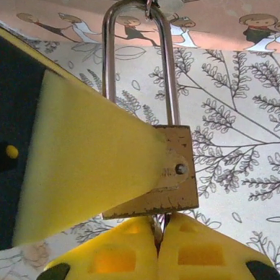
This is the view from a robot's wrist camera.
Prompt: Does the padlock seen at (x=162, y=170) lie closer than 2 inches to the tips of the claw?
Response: Yes.

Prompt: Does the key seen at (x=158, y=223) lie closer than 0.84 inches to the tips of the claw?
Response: Yes.

